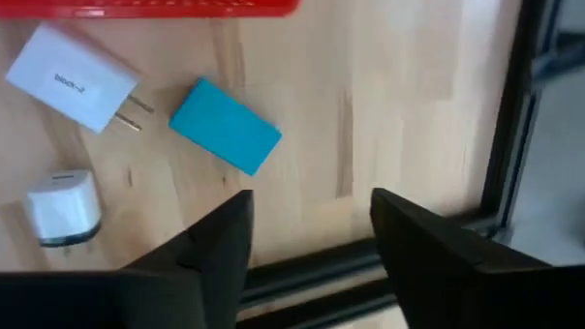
Straight-line range from the fingertips to the teal block located at (226, 126): 106 mm.
Seen from the hand camera, aiming at the white plug block located at (72, 77) calls for a shift up.
Looking down the gripper's axis, the fingertips are behind the white plug block located at (72, 77) by 62 mm.
The left/right displacement of the white plug block located at (72, 77) relative to the tool tip is 119 mm to the left.
